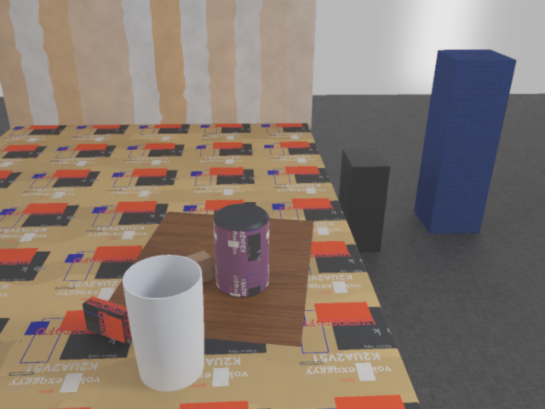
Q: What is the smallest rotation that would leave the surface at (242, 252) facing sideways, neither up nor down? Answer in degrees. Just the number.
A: 0
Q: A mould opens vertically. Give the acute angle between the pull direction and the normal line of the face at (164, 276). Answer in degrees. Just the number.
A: 89
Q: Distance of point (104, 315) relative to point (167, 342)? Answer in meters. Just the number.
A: 0.132
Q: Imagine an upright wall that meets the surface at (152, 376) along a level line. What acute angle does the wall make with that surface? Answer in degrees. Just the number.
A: 3
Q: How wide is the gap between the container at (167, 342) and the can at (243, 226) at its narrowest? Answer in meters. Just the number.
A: 0.101
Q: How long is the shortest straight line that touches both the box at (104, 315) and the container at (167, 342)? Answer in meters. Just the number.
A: 0.036
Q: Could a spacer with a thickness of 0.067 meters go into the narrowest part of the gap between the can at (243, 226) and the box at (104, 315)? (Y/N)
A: Y.
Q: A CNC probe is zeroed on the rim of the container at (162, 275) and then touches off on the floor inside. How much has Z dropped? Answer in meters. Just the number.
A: 0.120
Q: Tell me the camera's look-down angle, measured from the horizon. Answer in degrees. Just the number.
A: 26
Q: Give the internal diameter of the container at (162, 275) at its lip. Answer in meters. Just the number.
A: 0.077
